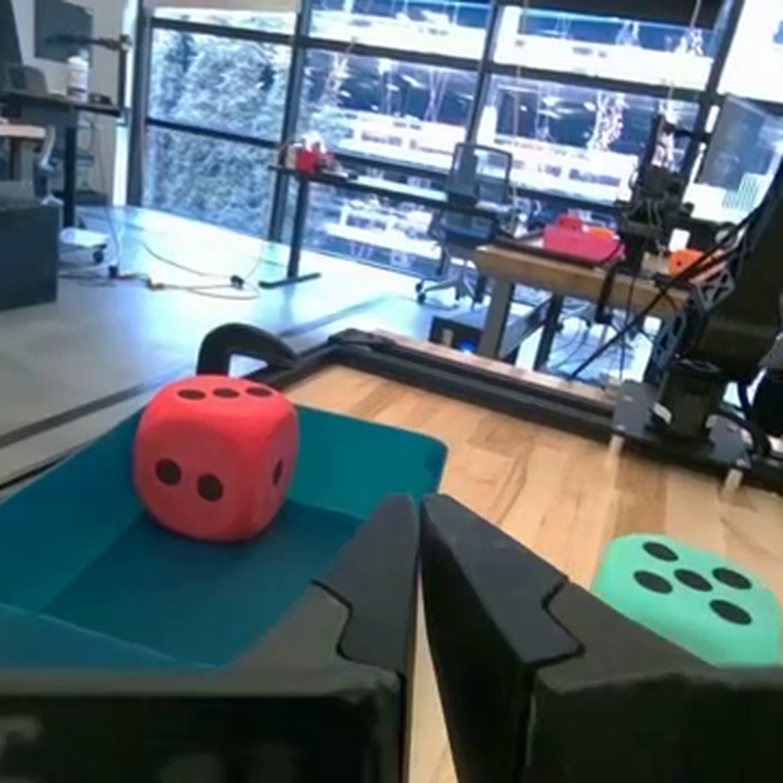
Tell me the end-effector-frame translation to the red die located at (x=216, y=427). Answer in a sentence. Shift 0.091 m to the left, 0.095 m down and 0.270 m forward.
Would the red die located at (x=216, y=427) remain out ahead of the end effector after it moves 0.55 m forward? no
